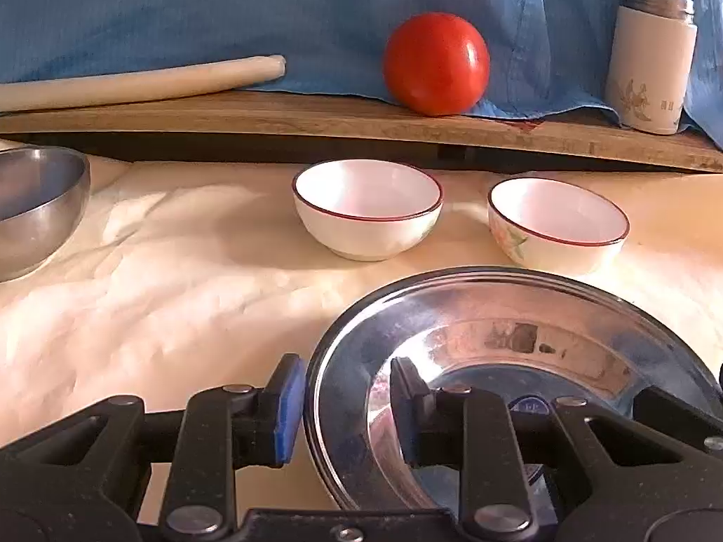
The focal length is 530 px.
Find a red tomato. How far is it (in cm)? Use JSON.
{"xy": [438, 61], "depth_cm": 31.2}
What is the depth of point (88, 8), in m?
0.33
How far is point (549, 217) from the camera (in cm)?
32.1
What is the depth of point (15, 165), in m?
0.29
